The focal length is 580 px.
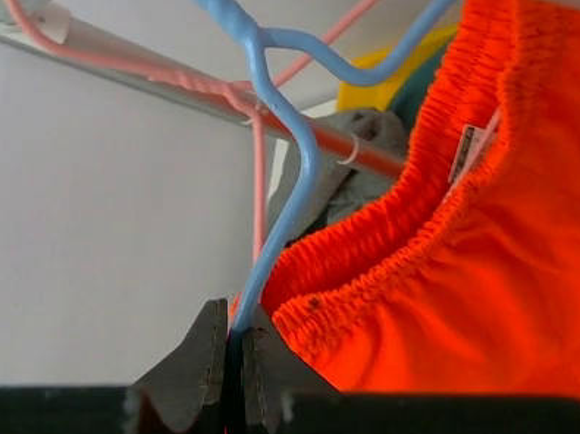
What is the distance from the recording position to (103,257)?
842mm

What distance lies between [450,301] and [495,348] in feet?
0.127

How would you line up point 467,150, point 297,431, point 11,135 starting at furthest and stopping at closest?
1. point 11,135
2. point 467,150
3. point 297,431

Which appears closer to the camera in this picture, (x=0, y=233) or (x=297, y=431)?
(x=297, y=431)

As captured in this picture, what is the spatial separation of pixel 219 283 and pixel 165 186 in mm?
190

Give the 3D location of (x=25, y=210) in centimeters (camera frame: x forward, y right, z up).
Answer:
(77.2, -36.8, 1.1)

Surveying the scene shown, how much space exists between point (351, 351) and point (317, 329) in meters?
0.027

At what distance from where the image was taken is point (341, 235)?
273mm

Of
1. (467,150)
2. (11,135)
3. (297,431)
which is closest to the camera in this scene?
(297,431)

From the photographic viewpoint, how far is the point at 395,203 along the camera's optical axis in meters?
0.268

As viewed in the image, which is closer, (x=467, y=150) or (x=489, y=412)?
(x=489, y=412)

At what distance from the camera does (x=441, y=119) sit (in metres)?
0.270

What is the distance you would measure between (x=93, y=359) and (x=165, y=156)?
1.075 feet

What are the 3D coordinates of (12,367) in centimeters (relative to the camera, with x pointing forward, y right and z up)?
(77.6, -38.9, -20.9)

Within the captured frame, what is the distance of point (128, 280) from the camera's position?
868 mm

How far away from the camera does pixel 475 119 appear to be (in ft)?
0.860

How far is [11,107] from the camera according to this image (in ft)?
2.454

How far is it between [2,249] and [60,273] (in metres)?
0.088

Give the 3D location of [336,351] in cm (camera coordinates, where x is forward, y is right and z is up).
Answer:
(27.4, 2.1, -6.2)

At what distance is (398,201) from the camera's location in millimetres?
268

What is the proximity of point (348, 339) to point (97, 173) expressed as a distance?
2.109 ft

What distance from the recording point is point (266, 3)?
683 mm

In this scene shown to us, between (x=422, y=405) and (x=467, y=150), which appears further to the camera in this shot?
(x=467, y=150)
